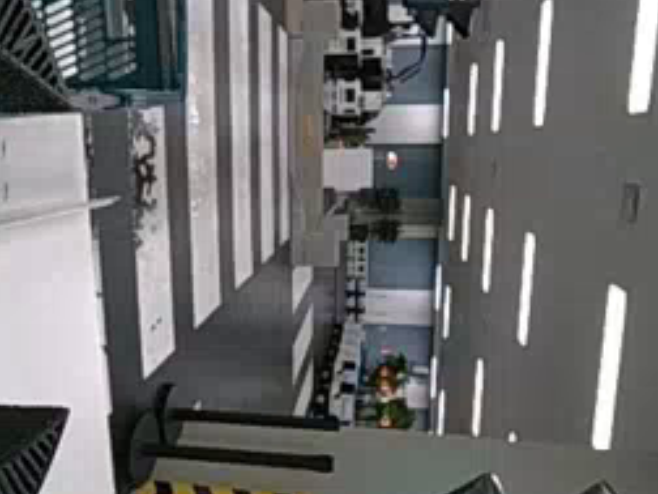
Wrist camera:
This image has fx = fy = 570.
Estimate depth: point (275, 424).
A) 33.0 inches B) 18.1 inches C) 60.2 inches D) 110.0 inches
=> D
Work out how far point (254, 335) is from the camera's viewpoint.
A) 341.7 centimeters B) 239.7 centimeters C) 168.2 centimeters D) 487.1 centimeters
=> D
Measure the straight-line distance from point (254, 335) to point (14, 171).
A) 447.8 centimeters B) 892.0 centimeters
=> A
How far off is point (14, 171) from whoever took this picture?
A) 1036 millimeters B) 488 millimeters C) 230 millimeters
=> B
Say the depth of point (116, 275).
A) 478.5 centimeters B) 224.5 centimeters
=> B
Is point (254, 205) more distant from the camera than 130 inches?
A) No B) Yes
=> B
